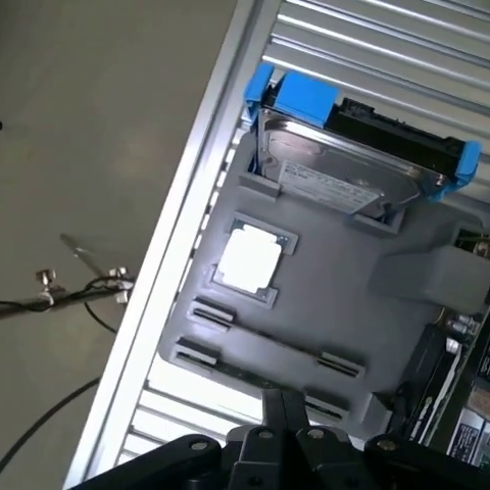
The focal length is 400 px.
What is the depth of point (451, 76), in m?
0.346
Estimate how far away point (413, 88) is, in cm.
34.7
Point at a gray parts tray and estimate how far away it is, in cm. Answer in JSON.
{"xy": [312, 332], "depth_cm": 33.1}
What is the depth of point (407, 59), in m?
0.349
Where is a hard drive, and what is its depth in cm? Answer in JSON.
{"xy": [346, 165], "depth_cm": 20.9}
